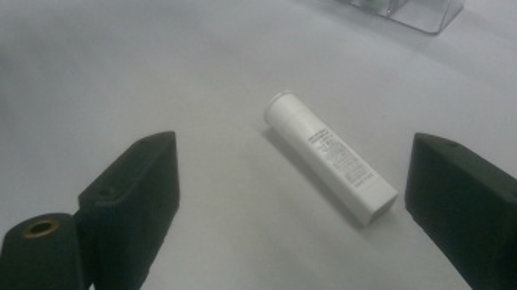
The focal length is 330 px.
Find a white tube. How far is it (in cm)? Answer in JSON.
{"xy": [364, 192], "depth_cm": 16.4}
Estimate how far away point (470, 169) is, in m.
0.076
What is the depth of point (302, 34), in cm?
28.2
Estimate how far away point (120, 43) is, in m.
0.296
